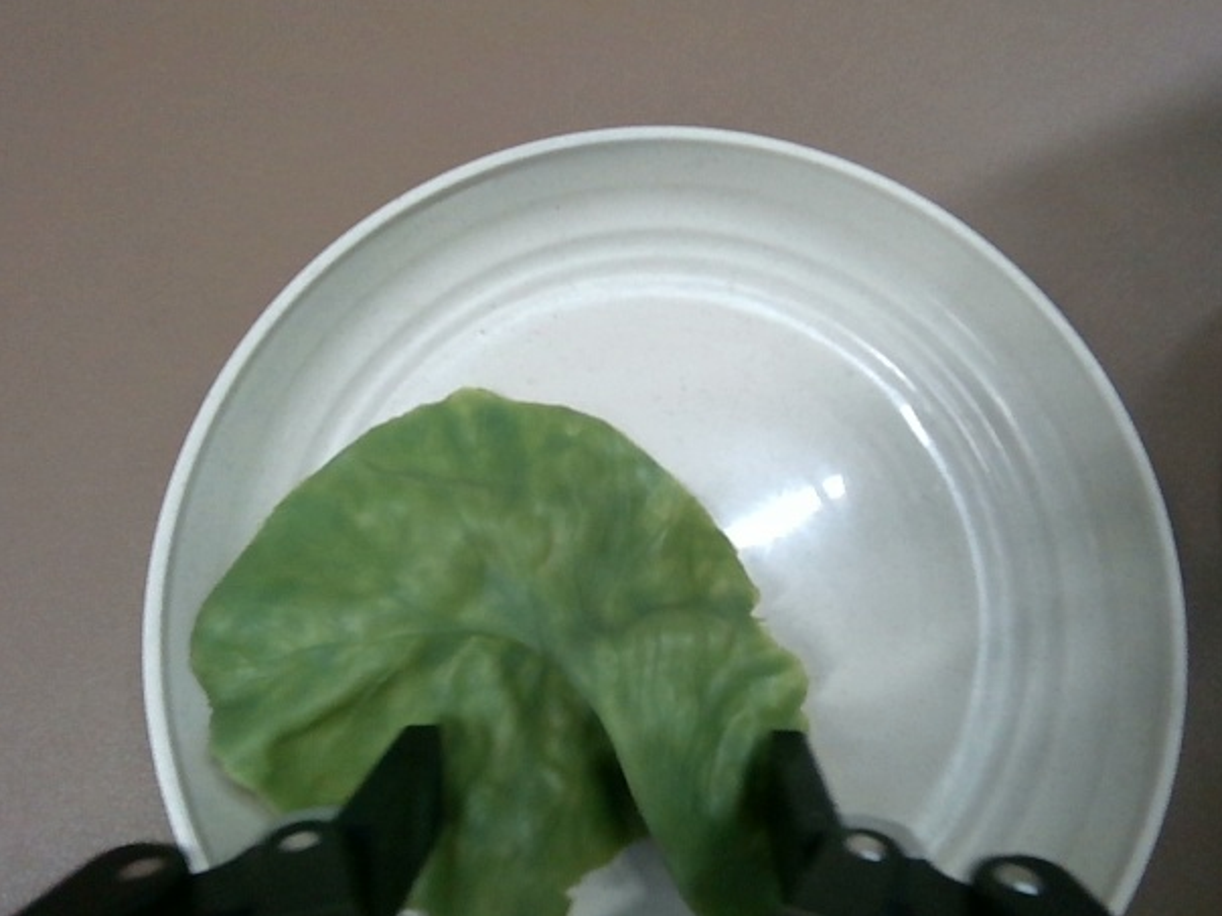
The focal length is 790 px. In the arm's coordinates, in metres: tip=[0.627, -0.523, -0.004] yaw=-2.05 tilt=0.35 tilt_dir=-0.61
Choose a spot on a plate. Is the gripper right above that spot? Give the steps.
Plate: at (971, 499)
Spot straight below the gripper: (603, 786)
Offset right in the image ≈ 0.082 m
Offset up in the image ≈ 0.059 m
Image right, in the arm's axes = (cos(yaw), sin(yaw)) = (cos(-2.05), sin(-2.05)) = (-0.461, -0.887)
Image up, in the arm's axes = (-sin(yaw), cos(yaw)) = (0.887, -0.461)
Move = offset right · image right + offset up · image up = 0.082 · (-0.461, -0.887) + 0.059 · (0.887, -0.461) = (0.015, -0.100) m
Goal = tip + move = (0.627, -0.523) + (0.015, -0.100) = (0.642, -0.623) m
Distance to move = √(0.015² + (-0.100)²) = 0.101 m
Lined up (within 0.02 m)? 0.101 ≥ 0.02, so no
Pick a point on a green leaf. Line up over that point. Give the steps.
Green leaf: at (483, 602)
Spot straight below the gripper: (603, 786)
Offset right in the image ≈ -0.022 m
Offset up in the image ≈ 0.036 m
Image right, in the arm's axes = (cos(yaw), sin(yaw)) = (cos(-2.05), sin(-2.05)) = (-0.461, -0.887)
Image up, in the arm's axes = (-sin(yaw), cos(yaw)) = (0.887, -0.461)
Move = offset right · image right + offset up · image up = -0.022 · (-0.461, -0.887) + 0.036 · (0.887, -0.461) = (0.042, 0.003) m
Goal = tip + move = (0.627, -0.523) + (0.042, 0.003) = (0.669, -0.520) m
Distance to move = √(0.042² + 0.003²) = 0.042 m
Lined up before the move (within 0.02 m)? 0.042 ≥ 0.02, so no
